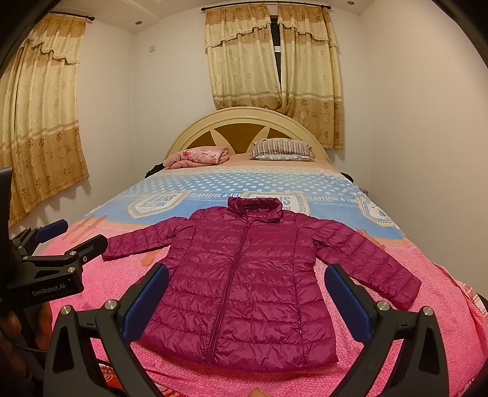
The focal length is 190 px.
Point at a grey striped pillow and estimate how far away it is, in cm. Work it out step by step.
Pixel: (265, 146)
Edge pixels: (252, 148), (310, 148)
Size in pixels = 310 − 252 = 58 px
Physical size ≈ 55.5 cm
Distance = focal length × physical size ÷ size in pixels = 190 × 55.5 ÷ 58 = 181.8 cm
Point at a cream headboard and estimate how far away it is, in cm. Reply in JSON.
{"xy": [234, 129], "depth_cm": 192.1}
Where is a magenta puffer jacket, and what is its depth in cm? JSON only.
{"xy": [243, 304], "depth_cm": 34.3}
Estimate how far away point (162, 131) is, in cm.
206.0
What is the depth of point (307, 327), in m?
0.28
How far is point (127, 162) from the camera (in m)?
2.06
